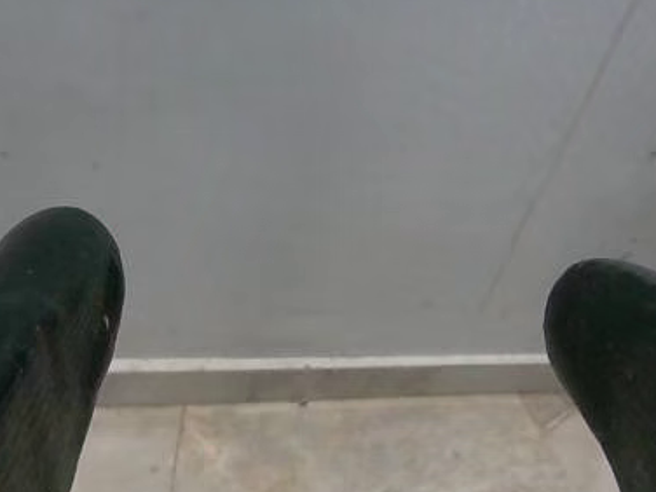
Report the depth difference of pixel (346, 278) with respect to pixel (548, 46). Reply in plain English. Just about 16.6cm.
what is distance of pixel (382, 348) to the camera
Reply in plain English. The depth is 99.2cm.
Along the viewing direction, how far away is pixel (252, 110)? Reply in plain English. Maybe 67.6cm.
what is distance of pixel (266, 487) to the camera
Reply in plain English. Around 90.8cm.
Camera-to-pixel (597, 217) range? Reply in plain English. It's 90.0cm away.
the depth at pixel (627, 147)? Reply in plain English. I'd estimate 83.1cm.
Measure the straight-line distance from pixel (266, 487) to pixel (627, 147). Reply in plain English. I'd say 60.8cm.
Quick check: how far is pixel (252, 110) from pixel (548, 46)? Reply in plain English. Roughly 30.3cm in a straight line.
